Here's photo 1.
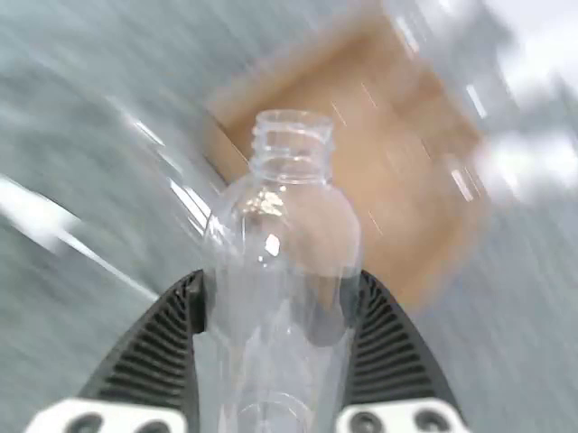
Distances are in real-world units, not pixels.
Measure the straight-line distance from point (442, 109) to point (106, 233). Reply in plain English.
Point (106, 233) lies at a distance from point (442, 109) of about 0.259 meters.
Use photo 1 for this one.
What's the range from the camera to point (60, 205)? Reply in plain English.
The distance between the camera and point (60, 205) comes out to 0.238 meters.
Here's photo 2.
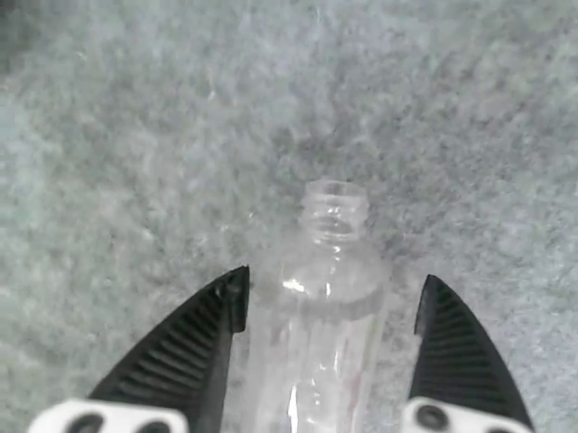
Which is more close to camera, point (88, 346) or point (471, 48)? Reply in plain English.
Of point (88, 346) and point (471, 48), the shallower in depth is point (471, 48).
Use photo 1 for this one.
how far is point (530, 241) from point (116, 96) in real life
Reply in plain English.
From point (116, 96) to point (530, 241) it is 0.333 meters.
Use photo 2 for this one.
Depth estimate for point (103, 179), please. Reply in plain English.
The photo places point (103, 179) at a depth of 0.135 meters.
